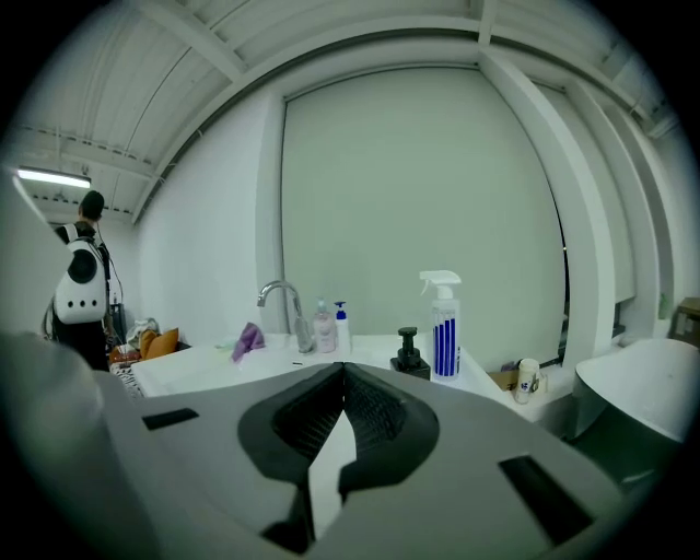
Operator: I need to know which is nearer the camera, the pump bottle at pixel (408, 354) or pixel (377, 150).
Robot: The pump bottle at pixel (408, 354) sits closer.
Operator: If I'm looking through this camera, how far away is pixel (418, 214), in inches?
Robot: The camera is 26.3in from pixel (418, 214).
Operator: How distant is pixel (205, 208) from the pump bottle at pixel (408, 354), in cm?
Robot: 136.4cm
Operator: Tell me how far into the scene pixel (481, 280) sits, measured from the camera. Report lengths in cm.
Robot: I'd say 60.2cm.
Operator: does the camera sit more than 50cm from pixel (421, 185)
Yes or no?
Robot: Yes.
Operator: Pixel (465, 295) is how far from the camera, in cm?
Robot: Roughly 62.4cm.
